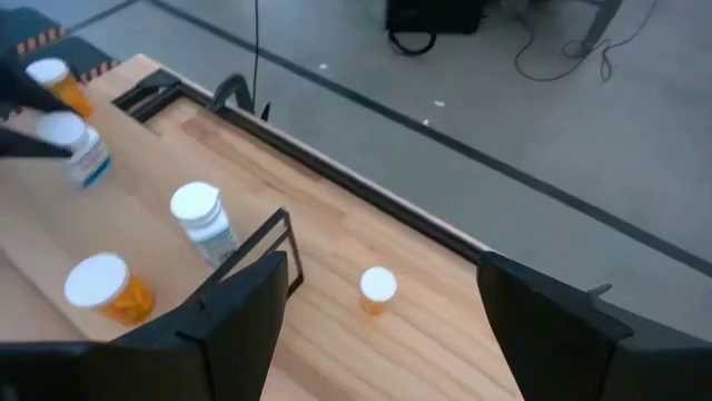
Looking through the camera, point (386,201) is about 58.5 centimetres away.
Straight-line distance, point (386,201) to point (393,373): 25.4 centimetres.
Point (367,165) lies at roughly 172.1 centimetres from the camera.
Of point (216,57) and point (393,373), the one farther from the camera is point (216,57).
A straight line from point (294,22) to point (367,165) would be 132.2 centimetres long.
